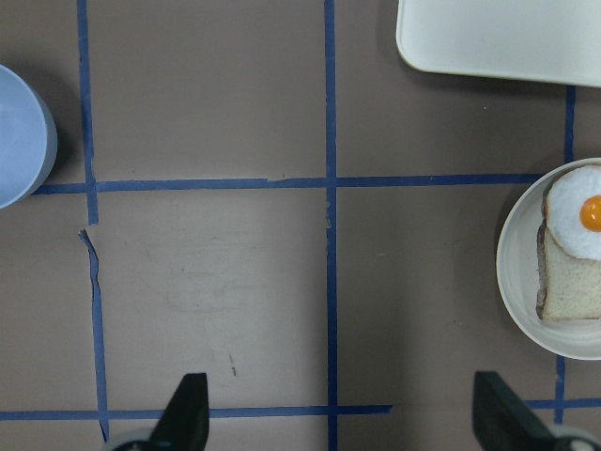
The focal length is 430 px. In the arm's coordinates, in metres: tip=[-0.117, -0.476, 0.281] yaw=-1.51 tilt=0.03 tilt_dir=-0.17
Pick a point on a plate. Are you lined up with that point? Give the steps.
Plate: pixel (570, 338)
Spot straight below the gripper: (313, 261)
Offset right in the image ≈ 0.264 m
Offset up in the image ≈ -0.080 m
Image right, in the arm's axes = (cos(yaw), sin(yaw)) = (cos(-1.51), sin(-1.51)) = (0.061, -0.998)
Image up, in the arm's axes = (-sin(yaw), cos(yaw)) = (0.998, 0.061)
Move = offset right * image right + offset up * image up = 0.264 * (0.061, -0.998) + (-0.080) * (0.998, 0.061) = (-0.064, -0.268) m
Goal = tip + move = (-0.117, -0.476) + (-0.064, -0.268) = (-0.181, -0.744) m
Distance to move = sqrt((-0.064)^2 + (-0.268)^2) = 0.276 m
Lined up (within 0.02 m)? 0.276 >= 0.02, so no
